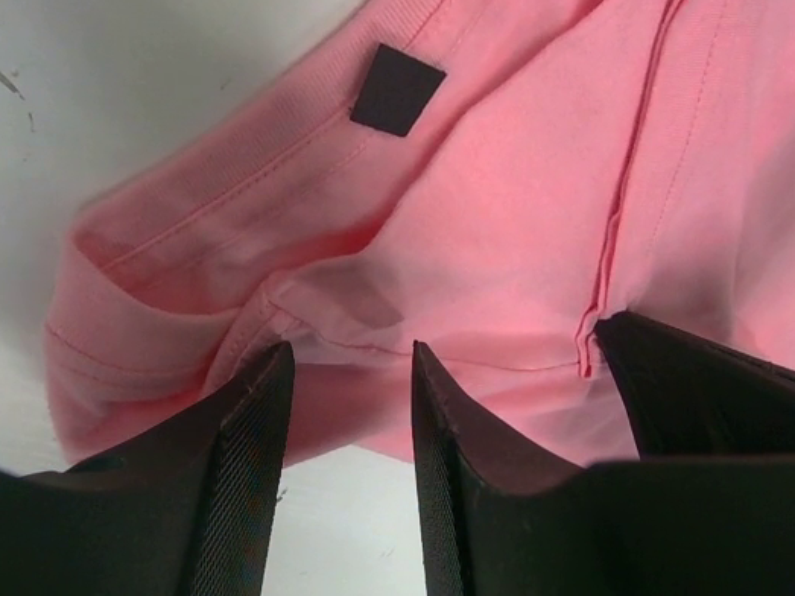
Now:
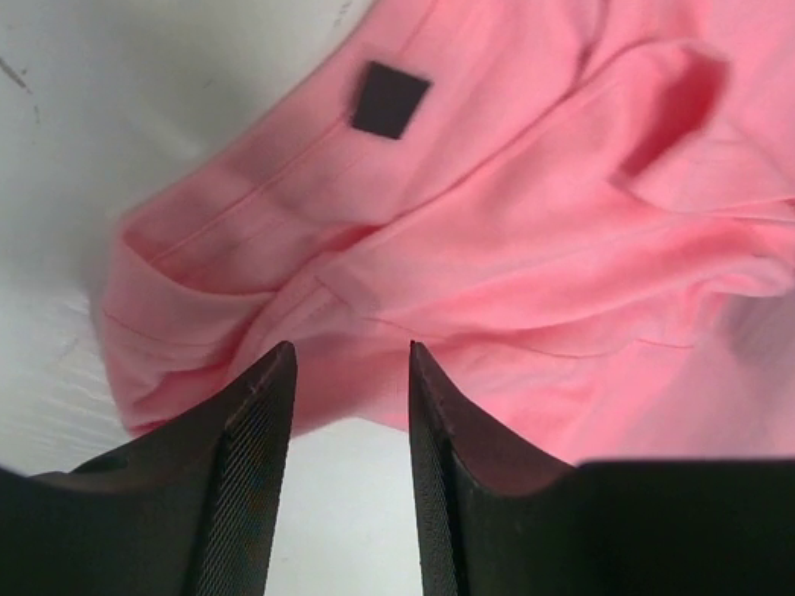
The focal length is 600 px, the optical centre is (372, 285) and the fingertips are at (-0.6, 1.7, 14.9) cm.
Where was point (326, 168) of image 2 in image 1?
[317, 164]
